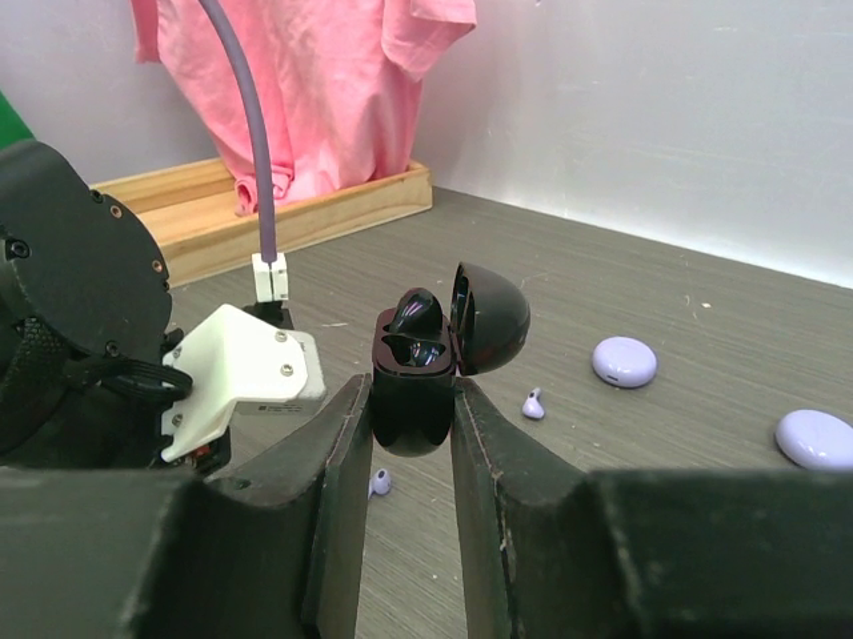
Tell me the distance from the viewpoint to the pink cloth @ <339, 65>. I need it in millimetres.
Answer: 568 mm.
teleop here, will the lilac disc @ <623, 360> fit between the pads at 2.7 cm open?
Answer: No.
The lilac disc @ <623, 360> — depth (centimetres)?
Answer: 41.1 cm.
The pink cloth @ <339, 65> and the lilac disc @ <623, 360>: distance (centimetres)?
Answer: 42.8 cm.
